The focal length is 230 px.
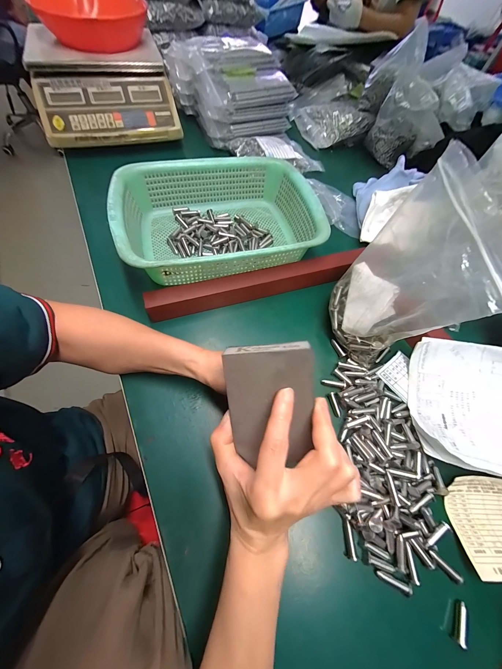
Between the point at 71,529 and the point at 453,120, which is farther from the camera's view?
the point at 453,120

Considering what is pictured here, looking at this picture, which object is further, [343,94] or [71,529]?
[343,94]

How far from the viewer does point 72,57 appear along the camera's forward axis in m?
0.43

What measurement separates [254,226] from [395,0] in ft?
4.07

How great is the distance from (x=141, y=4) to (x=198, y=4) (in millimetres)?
255

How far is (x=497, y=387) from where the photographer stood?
0.910 ft

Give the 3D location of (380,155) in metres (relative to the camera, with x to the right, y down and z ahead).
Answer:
(0.303, -0.418, 0.546)

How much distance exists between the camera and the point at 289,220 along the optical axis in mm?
427

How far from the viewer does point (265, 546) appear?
0.18 meters

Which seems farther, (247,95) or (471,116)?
(471,116)

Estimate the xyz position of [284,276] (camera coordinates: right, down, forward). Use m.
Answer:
(0.049, -0.086, 0.344)

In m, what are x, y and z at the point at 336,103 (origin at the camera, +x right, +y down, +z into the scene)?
(0.210, -0.568, 0.575)

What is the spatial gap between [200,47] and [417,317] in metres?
0.70

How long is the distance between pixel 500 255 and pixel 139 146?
64.0cm

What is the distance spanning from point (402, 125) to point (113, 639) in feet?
2.77

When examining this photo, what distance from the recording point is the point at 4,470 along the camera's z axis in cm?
17.8

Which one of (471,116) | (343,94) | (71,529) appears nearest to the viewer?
(71,529)

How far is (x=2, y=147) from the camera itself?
1481 mm

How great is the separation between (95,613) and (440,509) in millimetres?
330

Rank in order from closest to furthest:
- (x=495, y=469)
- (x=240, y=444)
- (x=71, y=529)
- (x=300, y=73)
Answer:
(x=240, y=444)
(x=495, y=469)
(x=71, y=529)
(x=300, y=73)

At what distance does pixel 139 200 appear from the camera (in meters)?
0.39

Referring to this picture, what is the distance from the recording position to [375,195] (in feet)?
1.29

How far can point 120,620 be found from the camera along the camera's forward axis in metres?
0.16
